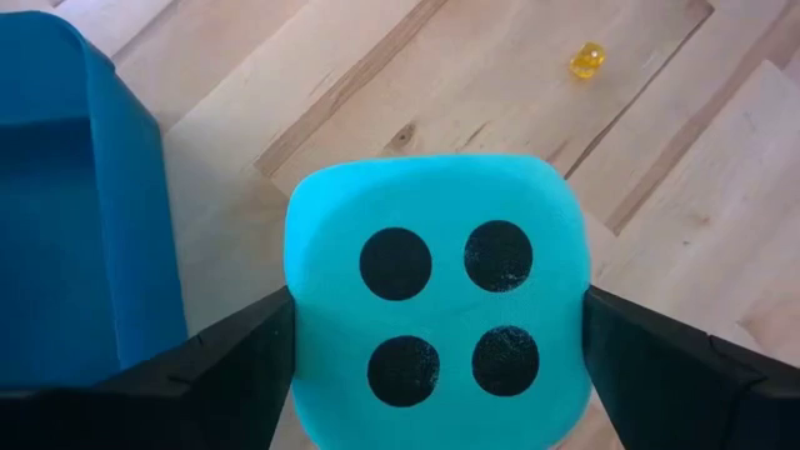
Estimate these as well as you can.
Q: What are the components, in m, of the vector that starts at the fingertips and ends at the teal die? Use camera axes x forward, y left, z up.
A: (-0.013, 0.002, 0.011)
